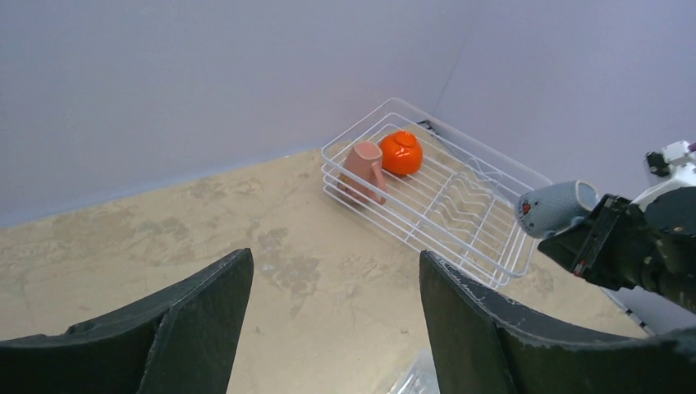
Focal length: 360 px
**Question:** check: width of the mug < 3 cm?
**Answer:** no

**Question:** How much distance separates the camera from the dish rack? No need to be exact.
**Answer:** 80 cm

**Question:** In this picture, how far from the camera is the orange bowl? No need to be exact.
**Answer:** 77 cm

